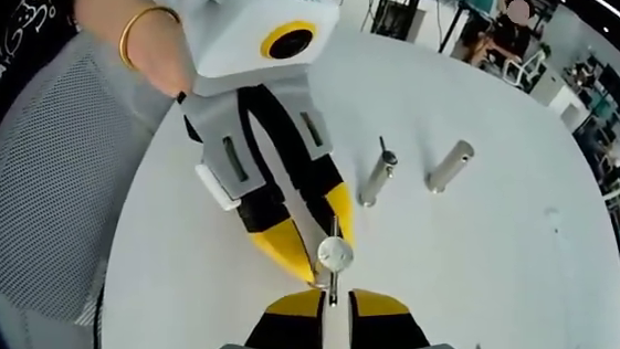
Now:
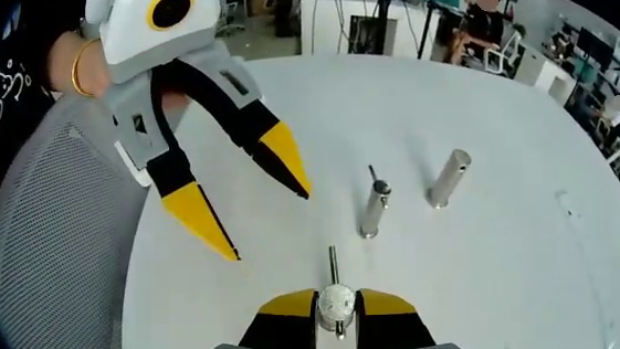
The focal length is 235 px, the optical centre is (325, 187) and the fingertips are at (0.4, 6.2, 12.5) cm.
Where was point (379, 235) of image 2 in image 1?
[376, 205]
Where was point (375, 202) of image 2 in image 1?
[380, 170]
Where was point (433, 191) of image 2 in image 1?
[433, 176]
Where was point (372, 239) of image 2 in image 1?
[369, 207]
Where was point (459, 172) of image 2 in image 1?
[461, 162]
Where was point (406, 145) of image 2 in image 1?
[415, 128]
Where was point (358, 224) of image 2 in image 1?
[358, 192]
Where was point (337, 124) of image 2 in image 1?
[355, 96]
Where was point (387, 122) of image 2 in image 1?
[401, 104]
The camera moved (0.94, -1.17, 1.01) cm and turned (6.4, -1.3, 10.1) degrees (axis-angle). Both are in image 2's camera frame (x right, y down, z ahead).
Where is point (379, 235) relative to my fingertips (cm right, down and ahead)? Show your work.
Same point in image 1: (376, 205)
Lens distortion: too large to triangulate
Estimated depth: about 20.2 cm
Right of the camera: about 4.8 cm
Down from the camera: about 4.3 cm
From the fingertips = (right, down, depth) - fingertips = (4.8, 4.3, 20.2) - (0.4, 6.2, 12.5) = (4.4, -1.9, 7.7) cm
Would the fingertips close on that exact spot? no
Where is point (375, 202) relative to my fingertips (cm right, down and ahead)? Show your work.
Same point in image 1: (380, 170)
Lens distortion: small
Corrected for the turn = (380, 170) rotated by (-6.4, 1.3, -10.1) degrees = (384, 186)
Parallax in y = 186 - 202 = -16 px
Pixels from centre = 186 - 187 = -1 px
Depth = (focal length * move down - pixels from centre * move ahead) / parallax = (235 * (-1.17) - (-1) * 1.01) / (-16) = (-274.95 - (-1.01)) / (-16) = -273.94 / (-16) = 17.1 cm
Right of the camera = (x - centre x) * depth / focal length = (375 - 325) * 17.1 / 235 = 3.6 cm
Down from the camera = (y - centre y) * depth / focal length = (202 - 187) * 17.1 / 235 = 1.1 cm
From the fingertips = (right, down, depth) - fingertips = (3.6, 1.1, 17.1) - (0.4, 6.2, 12.5) = (3.2, -5.1, 4.6) cm
Would the fingertips close on that exact spot? no
